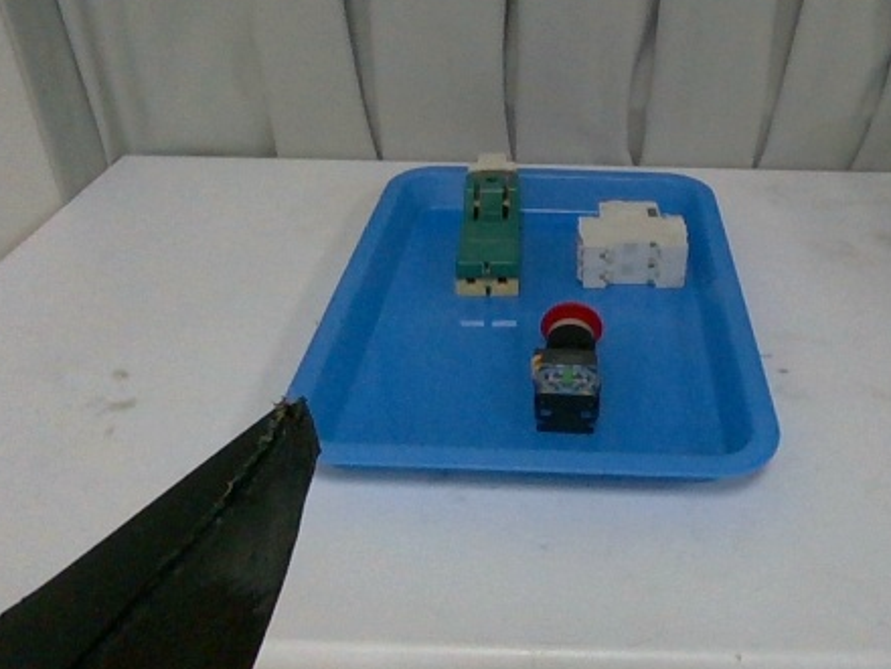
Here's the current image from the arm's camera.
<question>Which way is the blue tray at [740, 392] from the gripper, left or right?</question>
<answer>right</answer>
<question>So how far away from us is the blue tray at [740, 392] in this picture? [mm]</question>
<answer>465</answer>
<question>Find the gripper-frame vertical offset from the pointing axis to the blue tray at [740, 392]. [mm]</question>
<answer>down 238</answer>
